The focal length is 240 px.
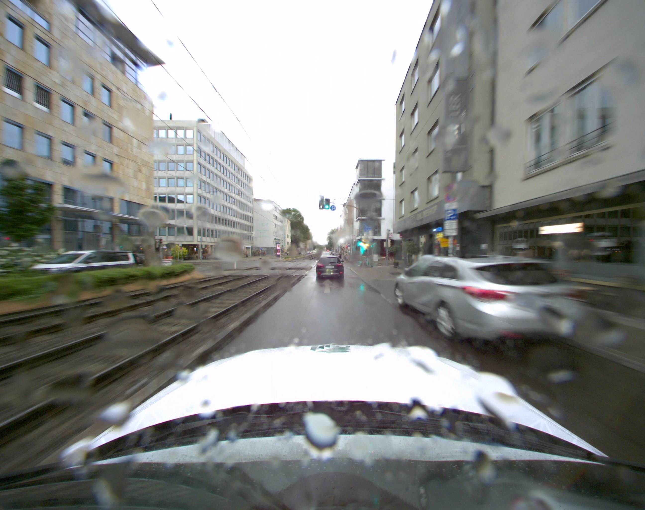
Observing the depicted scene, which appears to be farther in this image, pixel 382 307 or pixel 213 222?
pixel 213 222

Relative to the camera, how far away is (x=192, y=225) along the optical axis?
4940 cm

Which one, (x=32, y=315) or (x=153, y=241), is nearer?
(x=32, y=315)

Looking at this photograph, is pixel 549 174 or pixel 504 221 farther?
pixel 504 221

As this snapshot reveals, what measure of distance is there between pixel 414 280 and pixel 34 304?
10498mm

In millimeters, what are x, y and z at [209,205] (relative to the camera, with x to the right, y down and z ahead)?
(-26834, -10760, 55041)

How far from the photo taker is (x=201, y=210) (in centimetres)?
5176

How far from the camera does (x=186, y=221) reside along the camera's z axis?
162 ft

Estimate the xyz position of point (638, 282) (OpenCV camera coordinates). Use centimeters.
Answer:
(654, 60, 506)

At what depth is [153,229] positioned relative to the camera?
92.0 feet

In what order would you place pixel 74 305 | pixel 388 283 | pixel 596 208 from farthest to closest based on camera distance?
pixel 388 283 > pixel 74 305 > pixel 596 208

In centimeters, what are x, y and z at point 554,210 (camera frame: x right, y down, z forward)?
(661, -122, 701)

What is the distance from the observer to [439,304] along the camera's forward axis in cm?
456

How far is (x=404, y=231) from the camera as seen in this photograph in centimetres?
2208

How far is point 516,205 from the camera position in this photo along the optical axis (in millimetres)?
7400

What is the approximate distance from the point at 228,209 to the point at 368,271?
188 feet

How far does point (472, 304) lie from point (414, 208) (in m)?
15.6

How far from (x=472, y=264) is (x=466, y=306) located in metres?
0.74

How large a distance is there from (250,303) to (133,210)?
84.6 feet

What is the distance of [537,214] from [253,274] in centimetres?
1667

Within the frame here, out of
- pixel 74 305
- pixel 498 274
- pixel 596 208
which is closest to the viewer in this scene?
pixel 498 274

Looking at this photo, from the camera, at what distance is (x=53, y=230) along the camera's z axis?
59.0 feet

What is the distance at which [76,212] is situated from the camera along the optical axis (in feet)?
61.9
